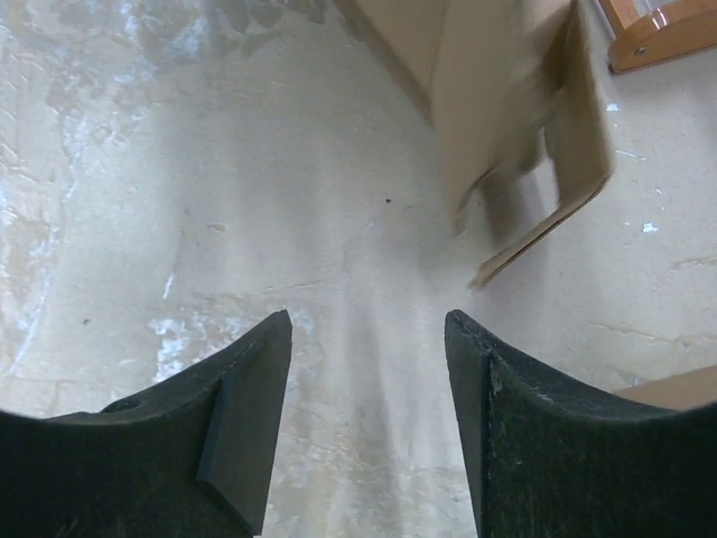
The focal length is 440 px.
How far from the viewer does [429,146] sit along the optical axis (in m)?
0.232

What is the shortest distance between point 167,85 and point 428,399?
206mm

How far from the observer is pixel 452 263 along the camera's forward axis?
22.0 cm

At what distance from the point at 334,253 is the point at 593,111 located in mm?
125

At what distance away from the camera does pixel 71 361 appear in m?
0.197

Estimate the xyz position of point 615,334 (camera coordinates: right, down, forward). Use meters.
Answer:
(0.126, 0.030, 0.220)

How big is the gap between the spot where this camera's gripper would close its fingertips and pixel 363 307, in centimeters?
6.3

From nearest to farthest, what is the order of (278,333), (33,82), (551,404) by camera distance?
(551,404) < (278,333) < (33,82)

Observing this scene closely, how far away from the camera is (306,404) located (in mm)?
202

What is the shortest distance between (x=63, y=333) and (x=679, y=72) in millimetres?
358

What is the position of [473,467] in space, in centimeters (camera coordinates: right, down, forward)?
(2.7, 4.9, 11.1)

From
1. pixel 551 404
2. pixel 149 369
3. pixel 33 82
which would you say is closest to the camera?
pixel 551 404

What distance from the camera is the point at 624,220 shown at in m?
0.233

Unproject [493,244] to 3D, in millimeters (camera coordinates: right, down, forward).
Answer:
(65, -15, 224)

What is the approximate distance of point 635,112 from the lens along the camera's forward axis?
247 millimetres

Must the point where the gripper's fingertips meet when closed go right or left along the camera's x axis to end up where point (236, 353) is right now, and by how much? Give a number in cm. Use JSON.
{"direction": "left", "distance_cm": 3.0}

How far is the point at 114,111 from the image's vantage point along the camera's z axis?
22.1 cm

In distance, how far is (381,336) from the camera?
0.210 meters

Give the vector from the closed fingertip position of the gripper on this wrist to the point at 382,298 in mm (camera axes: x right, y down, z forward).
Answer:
(9, -4, 64)

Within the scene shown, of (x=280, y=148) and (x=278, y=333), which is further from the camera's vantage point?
(x=280, y=148)

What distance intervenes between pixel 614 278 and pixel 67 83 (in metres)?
0.298

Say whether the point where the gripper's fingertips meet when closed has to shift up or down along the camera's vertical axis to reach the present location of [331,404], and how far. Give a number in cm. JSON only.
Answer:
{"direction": "down", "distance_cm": 4.4}

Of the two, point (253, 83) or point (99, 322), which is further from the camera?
point (253, 83)

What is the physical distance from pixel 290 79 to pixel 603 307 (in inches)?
7.92

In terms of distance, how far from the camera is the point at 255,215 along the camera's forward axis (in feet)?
0.711

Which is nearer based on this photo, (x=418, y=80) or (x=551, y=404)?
(x=551, y=404)

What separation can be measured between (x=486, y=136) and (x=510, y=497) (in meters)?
0.114
